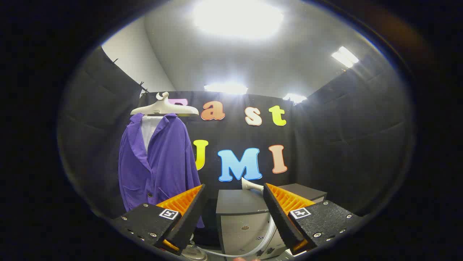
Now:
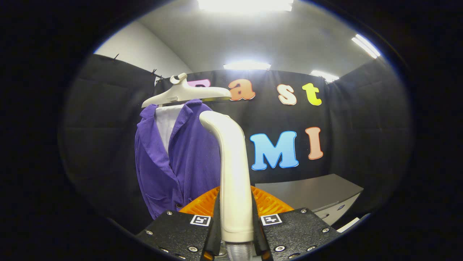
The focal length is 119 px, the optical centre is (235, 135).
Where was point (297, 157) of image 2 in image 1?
[260, 170]
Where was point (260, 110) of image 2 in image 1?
[228, 129]
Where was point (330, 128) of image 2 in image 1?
[294, 145]
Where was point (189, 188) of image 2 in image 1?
[160, 178]
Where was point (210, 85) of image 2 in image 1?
[187, 104]
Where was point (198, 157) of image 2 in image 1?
[168, 155]
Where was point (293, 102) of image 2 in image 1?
[259, 123]
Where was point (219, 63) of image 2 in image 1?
[198, 84]
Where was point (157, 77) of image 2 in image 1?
[143, 89]
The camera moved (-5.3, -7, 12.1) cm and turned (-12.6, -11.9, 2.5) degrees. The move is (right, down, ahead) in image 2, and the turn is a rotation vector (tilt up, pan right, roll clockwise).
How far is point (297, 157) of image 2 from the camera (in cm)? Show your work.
Same point in image 1: (260, 170)
Lens distortion: too large to triangulate
Estimated depth: about 80.7 cm
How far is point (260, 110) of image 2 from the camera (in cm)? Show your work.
Same point in image 1: (228, 129)
Lens distortion: small
Without the rotation = (228, 129) rotated by (12.6, 11.9, -2.5) degrees = (252, 102)
Disparity in x = 252 - 260 = -8 px, too small to triangulate
Estimated depth: about 89.8 cm
